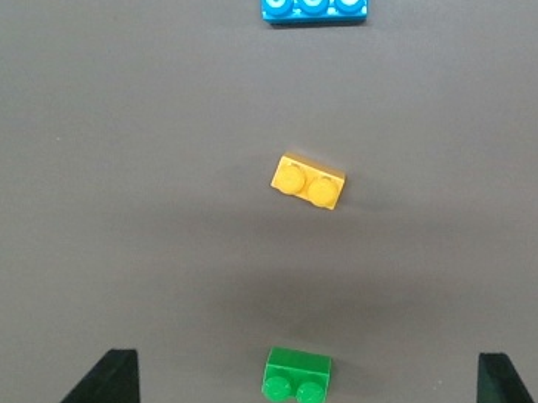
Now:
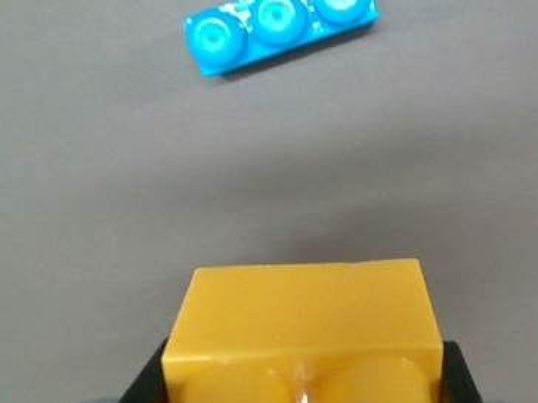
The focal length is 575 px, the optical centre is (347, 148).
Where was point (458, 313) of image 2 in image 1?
[367, 206]
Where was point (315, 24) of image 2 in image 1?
[332, 8]
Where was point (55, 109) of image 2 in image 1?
[170, 15]
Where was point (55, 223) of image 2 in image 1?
[148, 81]
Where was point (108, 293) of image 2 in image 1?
[165, 131]
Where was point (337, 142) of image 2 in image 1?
[325, 82]
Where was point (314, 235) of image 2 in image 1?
[296, 132]
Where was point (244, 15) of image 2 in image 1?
out of view
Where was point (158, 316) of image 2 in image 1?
[190, 154]
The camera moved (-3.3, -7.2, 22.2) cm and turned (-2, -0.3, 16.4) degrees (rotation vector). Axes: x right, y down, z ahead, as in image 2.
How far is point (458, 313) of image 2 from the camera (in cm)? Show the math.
In image 1: (367, 206)
Lens distortion: small
With the camera's turn undone = (367, 206) rotated by (2, 0.3, -16.4) degrees = (383, 178)
Parallax in y = 178 - 313 = -135 px
Pixels from centre = 178 - 148 = 30 px
Depth = (focal length * move down - pixels from centre * move ahead) / parallax = (575 * (-7.2) - 30 * 22.2) / (-135) = (-4140 - 666) / (-135) = -4806 / (-135) = 35.6 cm
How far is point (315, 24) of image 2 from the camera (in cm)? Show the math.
In image 1: (332, 8)
Lens distortion: small
With the camera's turn undone = (332, 8) rotated by (2, 0.3, -16.4) degrees = (293, -4)
Parallax in y = -4 - 24 = -28 px
Pixels from centre = -4 - 148 = -152 px
Depth = (focal length * move down - pixels from centre * move ahead) / parallax = (575 * (-7.2) - (-152) * 22.2) / (-28) = (-4140 - (-3374.4)) / (-28) = -765.6 / (-28) = 27.3 cm
